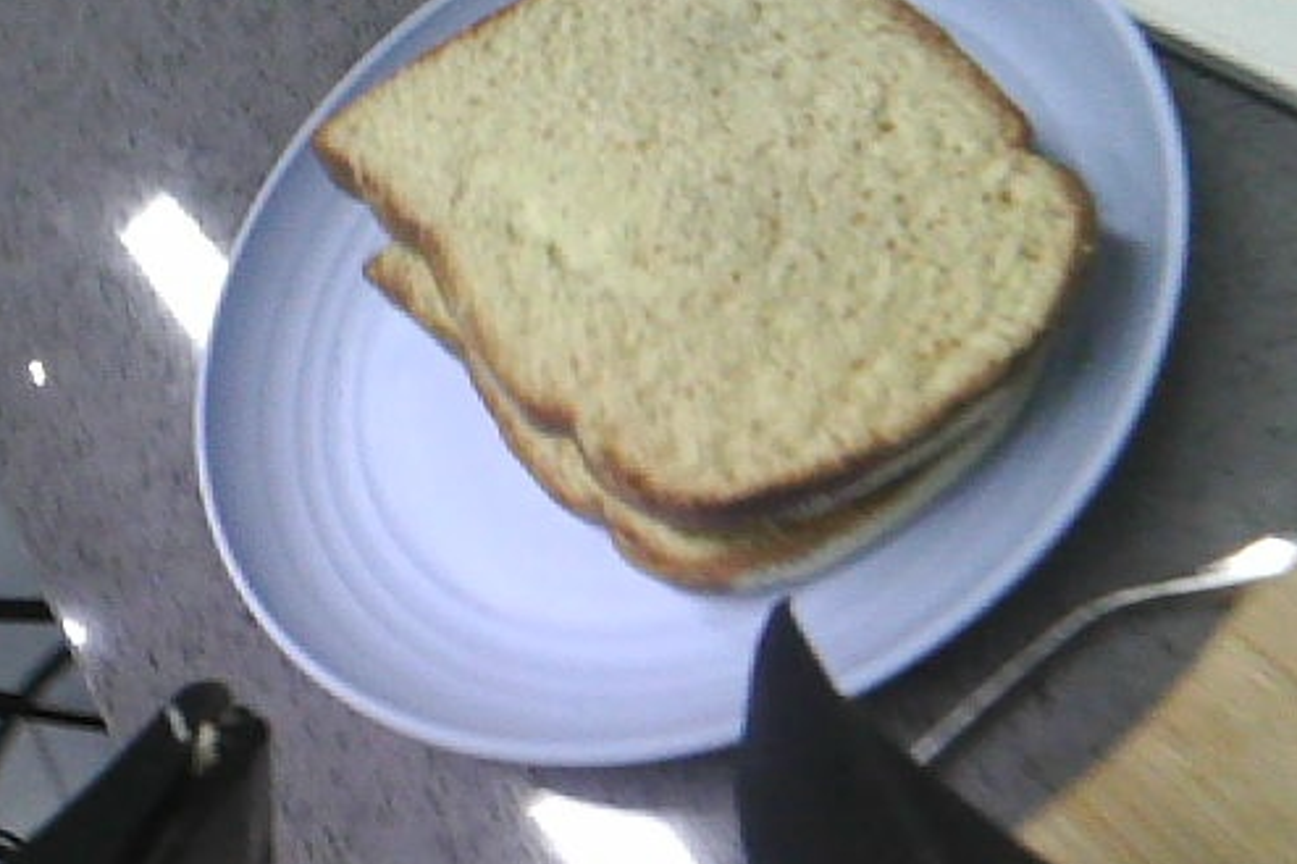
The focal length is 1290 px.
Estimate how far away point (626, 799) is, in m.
0.267
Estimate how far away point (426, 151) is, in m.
0.279
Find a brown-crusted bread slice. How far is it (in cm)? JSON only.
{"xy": [725, 208], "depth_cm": 24.9}
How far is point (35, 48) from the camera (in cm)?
49.6
